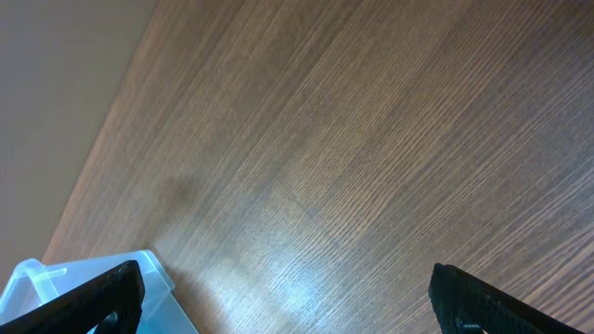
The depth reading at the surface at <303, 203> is 31 cm.
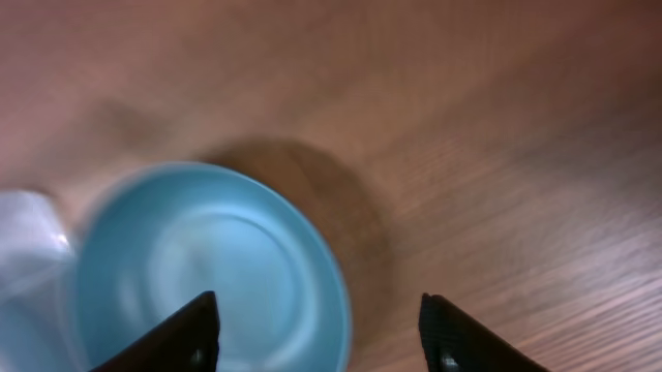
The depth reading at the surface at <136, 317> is 26 cm.
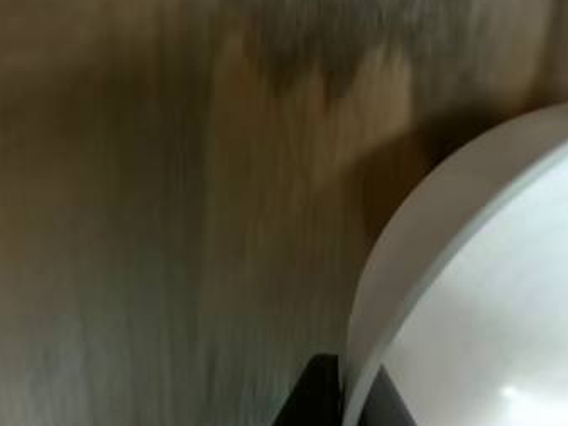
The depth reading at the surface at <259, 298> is 15 cm.
